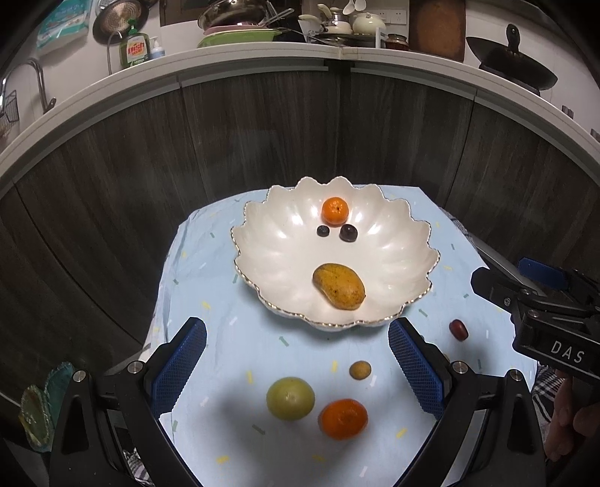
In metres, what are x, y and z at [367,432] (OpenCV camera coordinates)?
(0.073, 0.187, 0.181)

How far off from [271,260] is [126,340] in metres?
0.593

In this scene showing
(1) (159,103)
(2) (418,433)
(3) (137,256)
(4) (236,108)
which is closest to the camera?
(2) (418,433)

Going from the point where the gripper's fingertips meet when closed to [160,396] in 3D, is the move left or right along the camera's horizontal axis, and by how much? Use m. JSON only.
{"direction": "left", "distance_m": 0.048}

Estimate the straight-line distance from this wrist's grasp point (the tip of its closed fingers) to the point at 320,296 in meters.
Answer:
0.175

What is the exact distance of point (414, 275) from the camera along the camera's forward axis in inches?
11.24

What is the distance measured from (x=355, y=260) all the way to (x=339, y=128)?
1.625ft

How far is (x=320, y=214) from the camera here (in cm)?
39.8

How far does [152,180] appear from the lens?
1.278 ft

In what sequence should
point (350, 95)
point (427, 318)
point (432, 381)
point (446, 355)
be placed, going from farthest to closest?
point (350, 95) > point (427, 318) > point (446, 355) > point (432, 381)

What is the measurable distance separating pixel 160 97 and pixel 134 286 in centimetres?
45.2

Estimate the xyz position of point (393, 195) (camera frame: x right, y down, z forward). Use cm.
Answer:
(21.7, -13.3, 47.8)

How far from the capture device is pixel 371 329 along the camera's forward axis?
272mm

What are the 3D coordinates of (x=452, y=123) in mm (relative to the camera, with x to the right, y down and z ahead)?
(343, -289, 362)

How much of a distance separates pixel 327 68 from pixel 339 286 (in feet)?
1.925

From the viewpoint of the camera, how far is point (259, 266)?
0.312 m

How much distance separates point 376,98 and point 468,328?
56.4 centimetres

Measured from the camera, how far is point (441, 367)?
65 mm

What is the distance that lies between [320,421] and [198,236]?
0.354 m

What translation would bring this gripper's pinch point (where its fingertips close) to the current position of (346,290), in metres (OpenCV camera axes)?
(0.058, 0.007, 0.137)

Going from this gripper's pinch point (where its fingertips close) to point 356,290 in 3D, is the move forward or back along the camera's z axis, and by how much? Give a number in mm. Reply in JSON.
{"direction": "forward", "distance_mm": 138}

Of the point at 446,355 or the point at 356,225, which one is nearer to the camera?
the point at 446,355

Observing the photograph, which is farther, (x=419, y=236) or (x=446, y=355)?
(x=419, y=236)

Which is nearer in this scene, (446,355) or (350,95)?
(446,355)

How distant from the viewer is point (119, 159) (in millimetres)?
314

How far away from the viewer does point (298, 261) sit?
0.347 m

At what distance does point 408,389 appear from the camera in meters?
0.210
